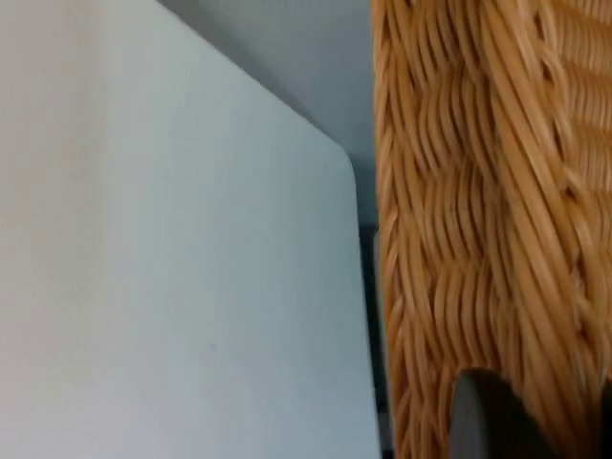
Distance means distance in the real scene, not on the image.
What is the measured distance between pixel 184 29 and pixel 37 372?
30.1 cm

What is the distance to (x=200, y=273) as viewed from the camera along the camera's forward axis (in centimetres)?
45.0

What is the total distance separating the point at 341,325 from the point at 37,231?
38.4 cm

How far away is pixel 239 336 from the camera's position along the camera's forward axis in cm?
48.1

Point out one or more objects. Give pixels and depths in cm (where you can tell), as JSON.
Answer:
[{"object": "grey partition wall", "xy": [288, 49], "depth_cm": 58.4}, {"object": "white table", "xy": [173, 288], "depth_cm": 42.1}, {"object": "basket", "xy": [459, 191]}]

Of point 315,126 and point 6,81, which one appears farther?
point 315,126

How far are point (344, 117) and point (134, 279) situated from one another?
38.1 cm

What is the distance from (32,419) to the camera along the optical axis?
0.31 meters

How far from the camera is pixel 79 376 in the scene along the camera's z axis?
1.111 ft

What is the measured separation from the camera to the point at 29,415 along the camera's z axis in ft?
1.01

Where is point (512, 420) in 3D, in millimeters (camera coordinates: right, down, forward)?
(31, 28, 91)

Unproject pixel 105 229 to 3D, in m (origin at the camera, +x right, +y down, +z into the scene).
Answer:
(-0.129, -0.007, 0.375)

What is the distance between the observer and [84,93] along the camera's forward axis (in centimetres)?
37.9

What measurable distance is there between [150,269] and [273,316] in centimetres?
15.5

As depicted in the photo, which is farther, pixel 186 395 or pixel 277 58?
pixel 277 58

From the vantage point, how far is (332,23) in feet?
1.82

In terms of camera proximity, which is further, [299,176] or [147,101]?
[299,176]

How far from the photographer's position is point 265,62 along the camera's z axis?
0.60 metres
